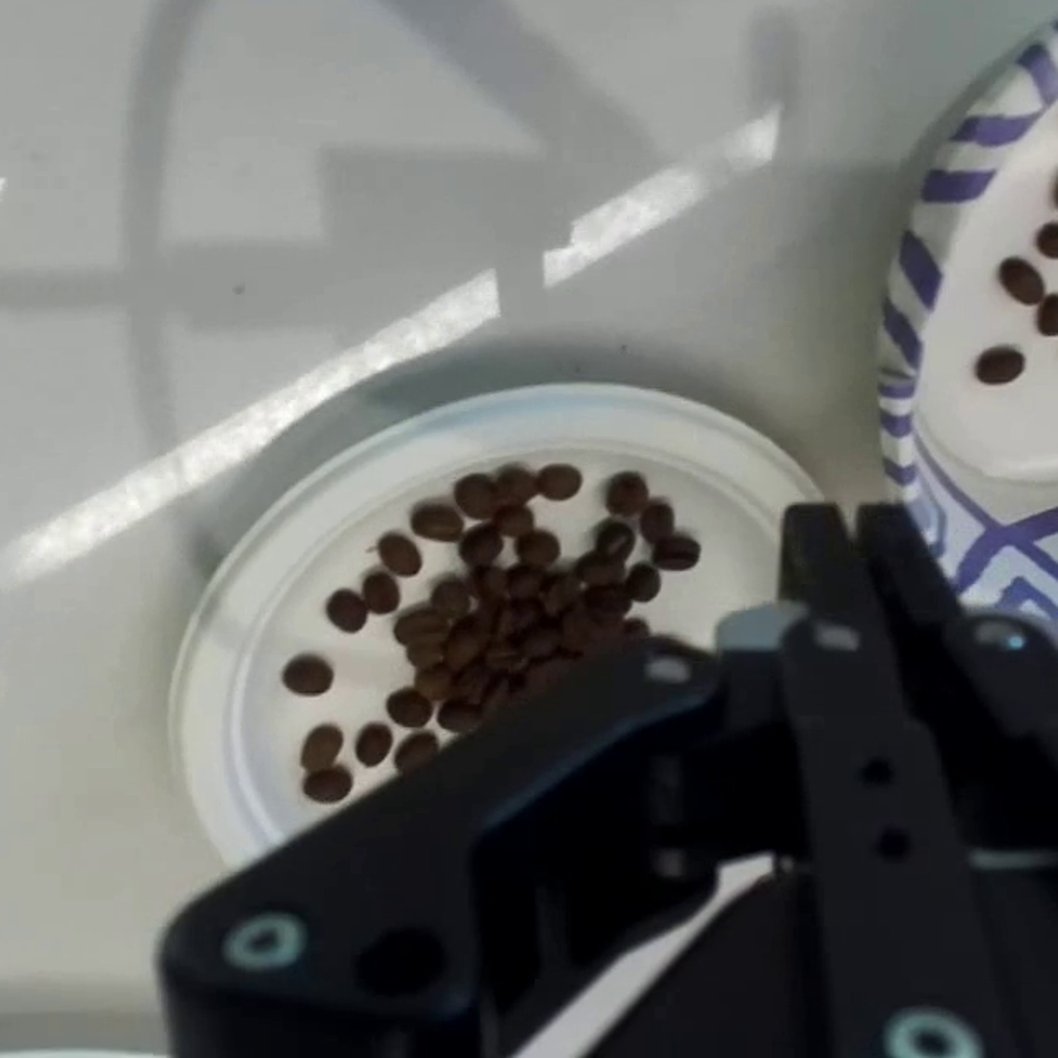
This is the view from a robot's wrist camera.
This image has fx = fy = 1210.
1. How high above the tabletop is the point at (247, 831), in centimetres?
~1.6 cm
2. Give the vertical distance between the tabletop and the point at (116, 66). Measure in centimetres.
~0.0 cm
